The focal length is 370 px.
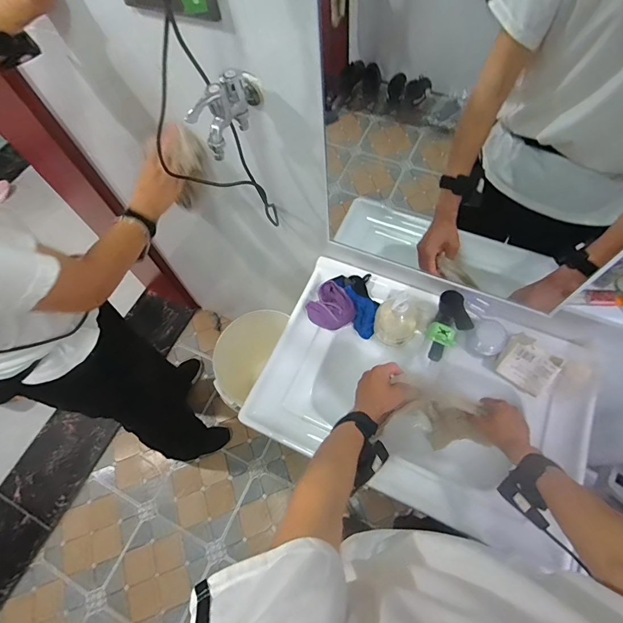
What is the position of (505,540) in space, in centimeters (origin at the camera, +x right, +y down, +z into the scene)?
(31.8, 37.7, 61.0)

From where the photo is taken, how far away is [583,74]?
59.1 cm

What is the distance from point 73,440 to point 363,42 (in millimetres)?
2725

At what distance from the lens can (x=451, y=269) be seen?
0.73 m

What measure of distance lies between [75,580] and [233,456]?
653 mm

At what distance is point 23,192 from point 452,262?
8.010 ft

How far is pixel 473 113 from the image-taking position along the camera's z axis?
669 mm

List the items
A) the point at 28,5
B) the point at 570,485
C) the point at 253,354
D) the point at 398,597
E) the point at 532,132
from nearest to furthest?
the point at 398,597
the point at 570,485
the point at 28,5
the point at 532,132
the point at 253,354

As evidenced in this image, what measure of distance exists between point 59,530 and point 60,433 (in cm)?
35.0

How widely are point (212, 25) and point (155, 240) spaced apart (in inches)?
38.51

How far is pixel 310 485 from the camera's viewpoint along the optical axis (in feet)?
1.23

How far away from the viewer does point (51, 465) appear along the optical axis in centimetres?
143.1

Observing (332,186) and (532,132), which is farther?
(332,186)

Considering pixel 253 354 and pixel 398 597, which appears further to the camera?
pixel 253 354

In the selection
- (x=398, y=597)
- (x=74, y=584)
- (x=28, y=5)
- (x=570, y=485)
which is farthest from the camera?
(x=74, y=584)

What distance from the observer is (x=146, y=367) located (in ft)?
4.01

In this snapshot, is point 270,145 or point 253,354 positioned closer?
point 270,145

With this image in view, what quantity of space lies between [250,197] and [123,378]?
26.78 inches

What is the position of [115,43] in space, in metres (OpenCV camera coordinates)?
(-0.316, -0.432, 0.597)

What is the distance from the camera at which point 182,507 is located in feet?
4.46

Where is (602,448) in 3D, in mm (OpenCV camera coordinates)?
(814, 384, 1037)

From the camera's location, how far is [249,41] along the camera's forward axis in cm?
48.9

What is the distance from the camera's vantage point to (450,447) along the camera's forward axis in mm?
750
